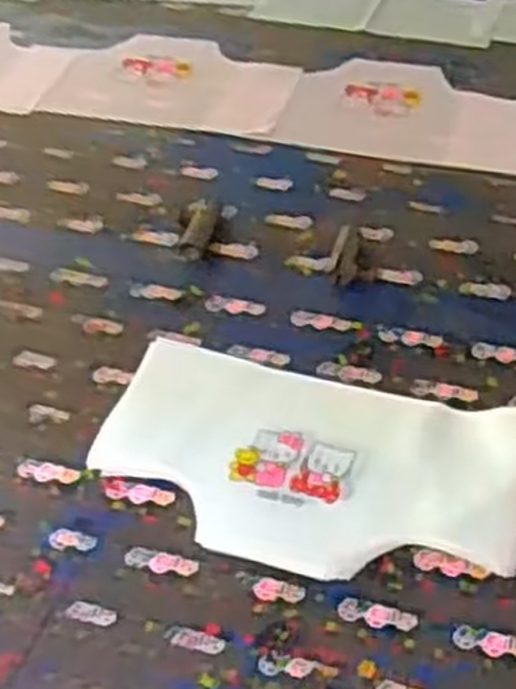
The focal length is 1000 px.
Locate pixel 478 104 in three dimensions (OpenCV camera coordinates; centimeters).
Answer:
(22.7, -24.5, 103.3)

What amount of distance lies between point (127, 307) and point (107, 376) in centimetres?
8.8

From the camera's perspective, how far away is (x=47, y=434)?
0.775 m

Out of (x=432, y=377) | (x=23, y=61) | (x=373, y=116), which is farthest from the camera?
(x=23, y=61)

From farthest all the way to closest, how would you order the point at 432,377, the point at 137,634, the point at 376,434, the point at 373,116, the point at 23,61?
the point at 23,61
the point at 373,116
the point at 432,377
the point at 376,434
the point at 137,634

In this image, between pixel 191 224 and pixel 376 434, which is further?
pixel 191 224

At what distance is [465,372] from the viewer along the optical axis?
2.582ft

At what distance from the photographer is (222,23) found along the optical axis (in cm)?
120.3

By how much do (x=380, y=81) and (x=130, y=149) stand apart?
27.3 cm

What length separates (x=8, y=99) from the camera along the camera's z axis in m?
1.150

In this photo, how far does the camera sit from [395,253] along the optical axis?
2.909ft

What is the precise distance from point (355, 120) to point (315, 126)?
4.2 cm

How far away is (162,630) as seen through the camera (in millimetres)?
643

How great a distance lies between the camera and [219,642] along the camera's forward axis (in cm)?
63.4

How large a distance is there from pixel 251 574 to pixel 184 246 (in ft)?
1.174

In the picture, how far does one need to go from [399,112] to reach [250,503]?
0.511m

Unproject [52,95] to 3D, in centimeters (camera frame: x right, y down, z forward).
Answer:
(-22.5, -27.2, 114.3)

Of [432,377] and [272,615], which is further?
[432,377]

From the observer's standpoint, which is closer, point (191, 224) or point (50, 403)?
point (50, 403)

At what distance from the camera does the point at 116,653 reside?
0.634 meters

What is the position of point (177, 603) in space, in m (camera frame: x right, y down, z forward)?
(-0.053, 0.171, 0.658)

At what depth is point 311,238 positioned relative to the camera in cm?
92.6

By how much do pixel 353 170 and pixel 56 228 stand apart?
290 mm
